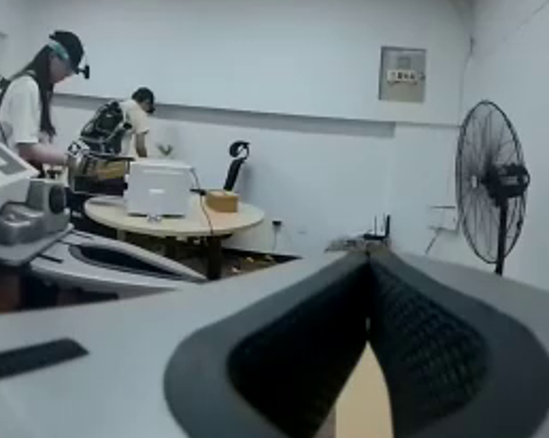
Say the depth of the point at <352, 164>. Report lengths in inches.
About 116.9 in.
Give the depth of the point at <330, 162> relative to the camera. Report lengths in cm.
Estimated at 301.4 cm.
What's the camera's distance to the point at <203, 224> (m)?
Estimated at 1.651 m.
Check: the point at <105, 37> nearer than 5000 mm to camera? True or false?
True
